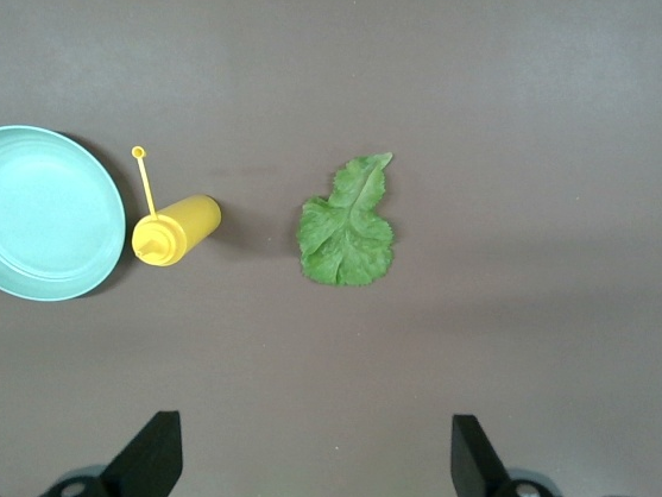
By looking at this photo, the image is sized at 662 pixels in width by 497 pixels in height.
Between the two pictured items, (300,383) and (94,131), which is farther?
(300,383)

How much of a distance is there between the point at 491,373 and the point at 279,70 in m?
0.458

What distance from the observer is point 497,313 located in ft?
1.888

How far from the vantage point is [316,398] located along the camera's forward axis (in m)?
0.606

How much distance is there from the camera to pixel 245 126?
1.726 ft

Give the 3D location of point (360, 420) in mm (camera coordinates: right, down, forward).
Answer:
(40, 232, 613)

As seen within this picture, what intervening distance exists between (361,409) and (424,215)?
272mm

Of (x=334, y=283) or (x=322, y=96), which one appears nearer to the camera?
(x=322, y=96)

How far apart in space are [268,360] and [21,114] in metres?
0.400

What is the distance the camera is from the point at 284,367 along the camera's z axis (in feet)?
1.955

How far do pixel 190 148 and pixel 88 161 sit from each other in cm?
11.2

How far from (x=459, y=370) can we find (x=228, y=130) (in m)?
0.414

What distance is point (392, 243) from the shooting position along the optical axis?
1.823 ft

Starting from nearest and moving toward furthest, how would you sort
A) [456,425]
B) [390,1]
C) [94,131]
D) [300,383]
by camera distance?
[456,425], [390,1], [94,131], [300,383]

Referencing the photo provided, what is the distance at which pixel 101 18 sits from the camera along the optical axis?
19.77 inches

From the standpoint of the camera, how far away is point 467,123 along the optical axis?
1.712ft

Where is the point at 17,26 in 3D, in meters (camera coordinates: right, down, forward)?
(-0.333, -0.236, 0.506)

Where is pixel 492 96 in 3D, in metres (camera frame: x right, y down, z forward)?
(0.183, -0.171, 0.514)

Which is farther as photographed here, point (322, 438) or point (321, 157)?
point (322, 438)

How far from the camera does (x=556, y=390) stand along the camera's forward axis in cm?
60.0

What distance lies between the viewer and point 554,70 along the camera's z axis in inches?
19.95

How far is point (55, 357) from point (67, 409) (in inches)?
2.99

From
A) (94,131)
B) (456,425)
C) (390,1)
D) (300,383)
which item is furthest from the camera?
(300,383)
